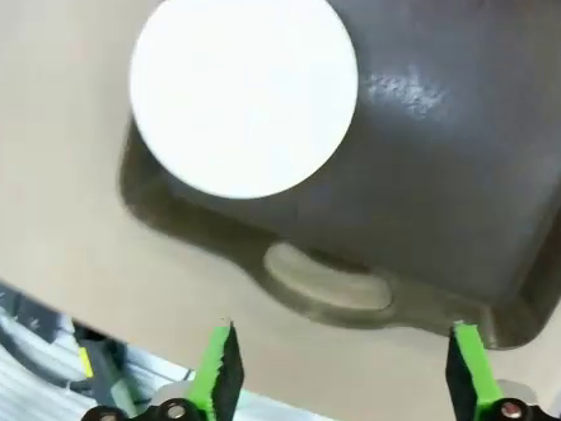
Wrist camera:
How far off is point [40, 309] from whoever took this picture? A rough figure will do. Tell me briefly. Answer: Close to 525 millimeters.
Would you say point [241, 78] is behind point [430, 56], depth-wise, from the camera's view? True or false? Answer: False.
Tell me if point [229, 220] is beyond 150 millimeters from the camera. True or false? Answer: True.
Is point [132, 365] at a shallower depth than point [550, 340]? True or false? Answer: False.
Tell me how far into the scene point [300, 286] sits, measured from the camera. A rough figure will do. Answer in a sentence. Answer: It's roughly 286 millimeters from the lens.
